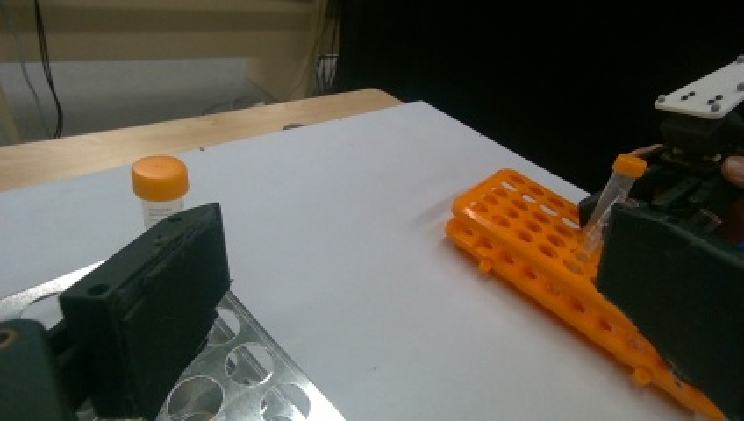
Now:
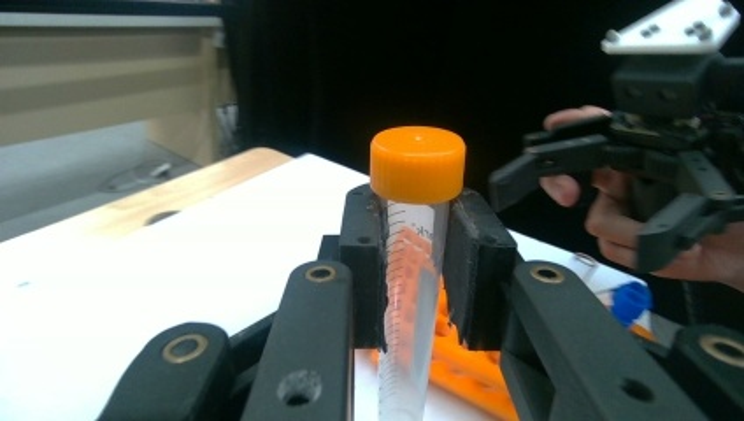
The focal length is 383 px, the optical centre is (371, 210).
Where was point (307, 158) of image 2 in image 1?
[419, 104]
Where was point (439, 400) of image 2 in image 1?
[531, 314]
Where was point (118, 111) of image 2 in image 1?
[232, 44]
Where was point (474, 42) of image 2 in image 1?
[598, 22]
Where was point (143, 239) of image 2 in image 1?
[281, 139]
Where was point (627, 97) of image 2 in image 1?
moved
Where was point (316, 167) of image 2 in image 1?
[427, 113]
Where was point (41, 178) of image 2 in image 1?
[157, 96]
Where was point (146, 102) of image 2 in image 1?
[257, 40]
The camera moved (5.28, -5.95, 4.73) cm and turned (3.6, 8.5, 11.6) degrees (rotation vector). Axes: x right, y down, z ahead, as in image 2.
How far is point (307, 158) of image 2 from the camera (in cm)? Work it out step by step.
In image 1: (419, 104)
Lens distortion: small
Without the rotation = (419, 104) rotated by (-3.6, -8.5, -11.6) degrees = (343, 128)
Shift in x = 343 − 307 = 36 px
Pixels from centre = 343 − 371 = -28 px
Depth = (focal length × move right − pixels from centre × move ahead) ÷ shift = (383 × 5.28 − (-28) × 4.73) ÷ 36 = (2022.24 − (-132.44)) ÷ 36 = 2154.68 ÷ 36 = 59.9 cm
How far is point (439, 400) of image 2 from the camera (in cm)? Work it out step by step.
In image 1: (531, 314)
Lens distortion: small
Without the rotation = (531, 314) rotated by (-3.6, -8.5, -11.6) degrees = (489, 306)
Shift in y = 306 − 400 = -94 px
Pixels from centre = 306 − 210 = 96 px
Depth = (focal length × move down − pixels from centre × move ahead) ÷ shift = (383 × (-5.95) − 96 × 4.73) ÷ (-94) = (-2278.85 − 454.08) ÷ (-94) = -2732.93 ÷ (-94) = 29.1 cm
